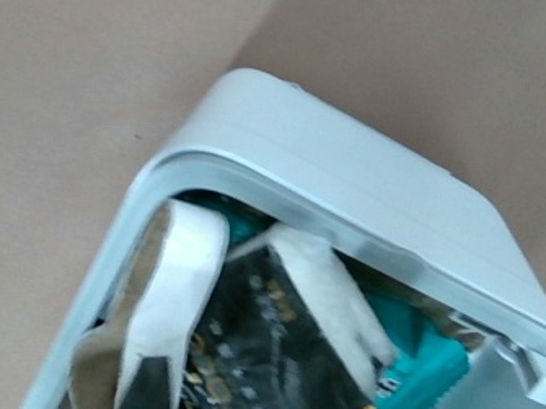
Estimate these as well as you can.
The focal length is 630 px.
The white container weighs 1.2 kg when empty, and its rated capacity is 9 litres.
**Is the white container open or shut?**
Open

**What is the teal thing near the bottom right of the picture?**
A teal wrapper

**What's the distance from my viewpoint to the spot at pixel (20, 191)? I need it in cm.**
approximately 31.2cm

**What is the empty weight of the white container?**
1.2 kg

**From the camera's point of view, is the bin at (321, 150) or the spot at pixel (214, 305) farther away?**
the bin at (321, 150)

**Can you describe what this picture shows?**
A white container with rounded corners sits on a plain brownish surface, holding a dark printed wrapper, teal wrappers, and some white and brown pieces.

